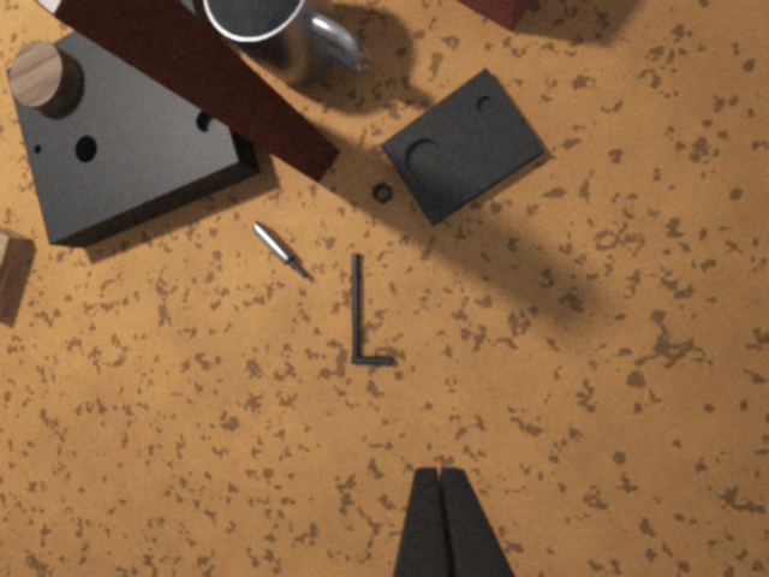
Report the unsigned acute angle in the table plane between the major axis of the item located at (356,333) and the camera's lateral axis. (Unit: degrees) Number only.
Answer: 90
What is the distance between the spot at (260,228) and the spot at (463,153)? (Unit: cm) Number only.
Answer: 15.3
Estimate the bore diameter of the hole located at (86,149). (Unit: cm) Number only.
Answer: 2.1
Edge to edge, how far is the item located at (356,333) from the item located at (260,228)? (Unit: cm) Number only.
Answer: 3.3
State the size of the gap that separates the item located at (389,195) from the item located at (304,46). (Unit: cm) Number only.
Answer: 6.8
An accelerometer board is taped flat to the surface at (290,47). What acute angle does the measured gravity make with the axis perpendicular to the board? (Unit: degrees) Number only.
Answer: 89
